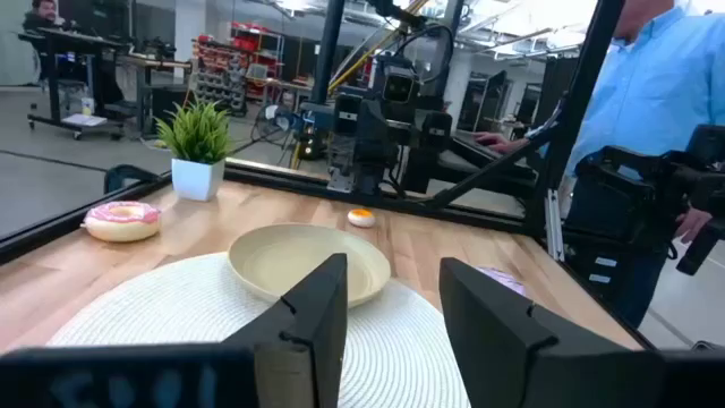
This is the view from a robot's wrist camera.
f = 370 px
> Need depth of pixel <258, 30> from the camera. In m, please. No need to be exact.
approximately 3.9 meters
> Is pixel <479, 296> farther from the camera than pixel <209, 56>, or is it the other way around?
pixel <209, 56>
> Tell me the distance from the camera to pixel <283, 19>. In m, please. No need to be exact.
approximately 3.9 meters
> Is the distance from the camera to pixel <77, 127> greater than the distance to pixel <280, 34>? Write 1 for yes and 0 for no.
0
> Range to pixel <488, 70>? In m, please. No need to be exact.
approximately 3.8 meters
